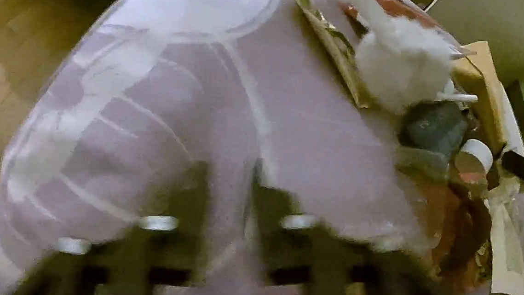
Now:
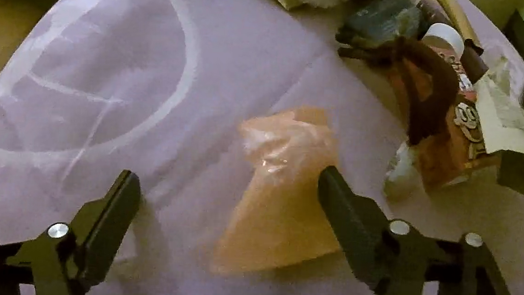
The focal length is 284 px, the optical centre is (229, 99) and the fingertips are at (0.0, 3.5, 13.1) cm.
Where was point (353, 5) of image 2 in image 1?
[414, 110]
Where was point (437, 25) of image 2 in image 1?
[476, 142]
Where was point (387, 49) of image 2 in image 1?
[443, 181]
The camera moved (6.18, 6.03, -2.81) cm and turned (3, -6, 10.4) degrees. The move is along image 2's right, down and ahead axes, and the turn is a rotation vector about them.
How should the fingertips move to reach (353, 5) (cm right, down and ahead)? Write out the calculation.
Match in image 1: (414, 110)
Lens distortion: too large to triangulate
Depth ≈ 21.0 cm
Right of the camera ≈ 10.3 cm
Down from the camera ≈ -7.8 cm
From the fingertips = (right, down, depth) - fingertips = (10.3, -7.8, 21.0) - (0.0, 3.5, 13.1) = (10.3, -11.3, 7.9) cm
If I closed now, would that point be between the fingertips? no
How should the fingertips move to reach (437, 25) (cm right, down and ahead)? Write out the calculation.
Match in image 1: (476, 142)
Lens distortion: too large to triangulate
Depth ≈ 15.9 cm
Right of the camera ≈ 15.0 cm
Down from the camera ≈ -5.4 cm
From the fingertips = (right, down, depth) - fingertips = (15.0, -5.4, 15.9) - (0.0, 3.5, 13.1) = (15.0, -8.9, 2.8) cm
If I closed now, would that point be between the fingertips? no
